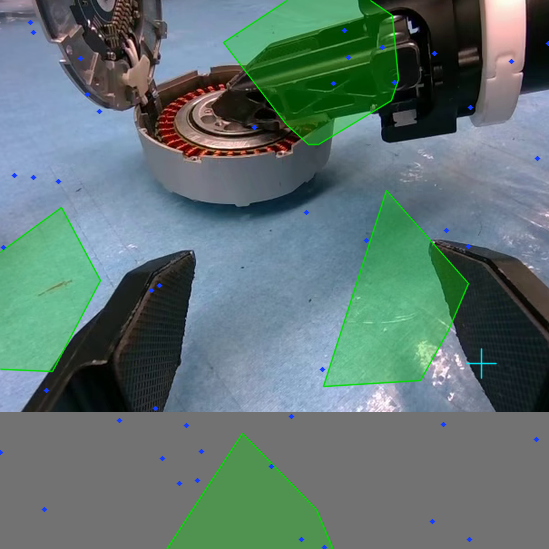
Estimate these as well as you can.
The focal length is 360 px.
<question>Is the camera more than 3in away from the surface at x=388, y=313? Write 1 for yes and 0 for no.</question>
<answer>1</answer>
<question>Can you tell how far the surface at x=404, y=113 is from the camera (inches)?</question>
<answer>5.1in</answer>
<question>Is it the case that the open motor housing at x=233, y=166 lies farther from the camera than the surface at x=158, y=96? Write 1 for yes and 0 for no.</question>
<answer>0</answer>
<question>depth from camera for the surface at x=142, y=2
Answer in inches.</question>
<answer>6.6in</answer>
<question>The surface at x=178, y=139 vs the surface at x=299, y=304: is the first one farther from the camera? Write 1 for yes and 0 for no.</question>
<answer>1</answer>
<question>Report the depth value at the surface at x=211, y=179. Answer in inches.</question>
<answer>5.8in</answer>
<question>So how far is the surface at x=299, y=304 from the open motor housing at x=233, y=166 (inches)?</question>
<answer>2.3in</answer>
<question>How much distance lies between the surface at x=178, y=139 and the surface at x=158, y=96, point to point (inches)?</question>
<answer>1.4in</answer>
